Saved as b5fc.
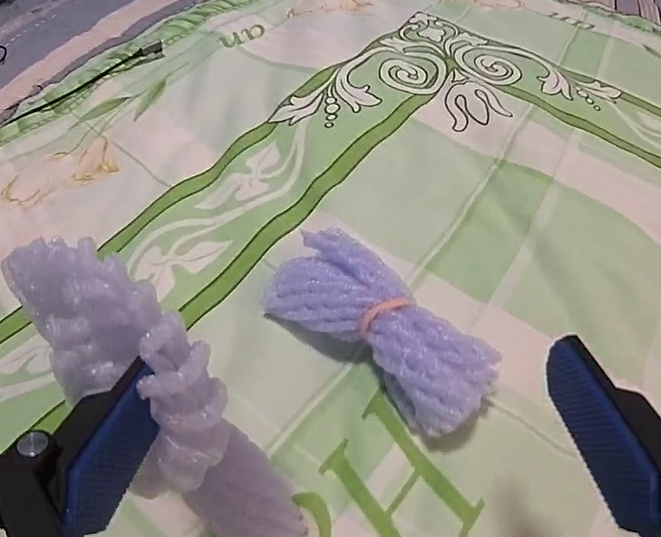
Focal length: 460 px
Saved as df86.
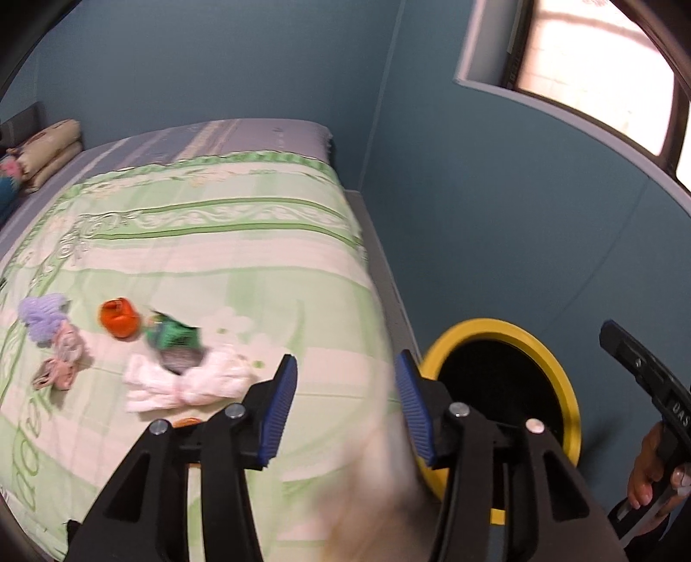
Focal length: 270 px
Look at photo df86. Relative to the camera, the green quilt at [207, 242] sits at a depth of 15.1 in.
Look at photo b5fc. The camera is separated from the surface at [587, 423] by 3.4 in.
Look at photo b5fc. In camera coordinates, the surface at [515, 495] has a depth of 7.1 in.
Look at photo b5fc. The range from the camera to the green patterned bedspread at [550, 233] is 10.8 in.
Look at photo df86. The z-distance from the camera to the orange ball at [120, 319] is 9.4 in.
